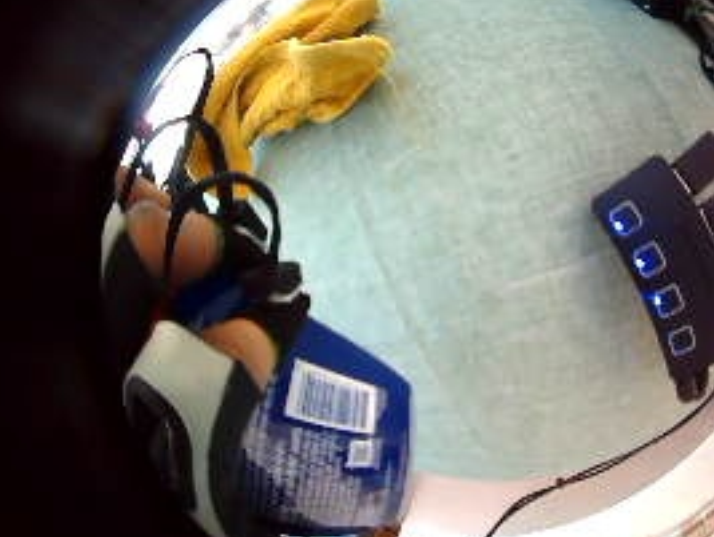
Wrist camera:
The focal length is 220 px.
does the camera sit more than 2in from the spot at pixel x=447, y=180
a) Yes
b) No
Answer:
a
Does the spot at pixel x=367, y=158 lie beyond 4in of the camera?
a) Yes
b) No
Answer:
a
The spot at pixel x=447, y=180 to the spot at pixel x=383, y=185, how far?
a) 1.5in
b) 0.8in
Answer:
a
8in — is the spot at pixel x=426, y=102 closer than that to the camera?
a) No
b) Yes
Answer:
b
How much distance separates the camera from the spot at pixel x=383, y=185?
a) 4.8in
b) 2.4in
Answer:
a
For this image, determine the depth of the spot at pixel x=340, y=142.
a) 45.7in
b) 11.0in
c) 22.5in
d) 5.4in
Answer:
d
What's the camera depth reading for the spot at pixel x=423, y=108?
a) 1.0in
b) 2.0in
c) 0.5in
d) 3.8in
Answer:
d
